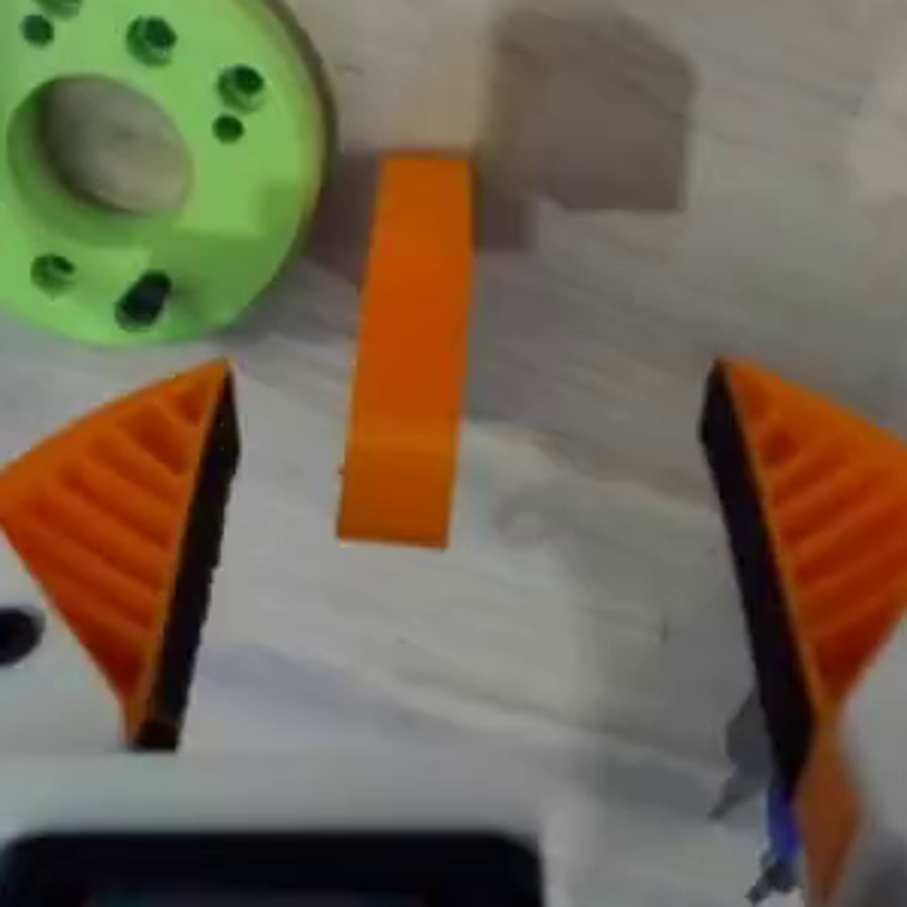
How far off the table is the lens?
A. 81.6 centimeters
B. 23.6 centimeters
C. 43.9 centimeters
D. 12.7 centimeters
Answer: B. 23.6 centimeters
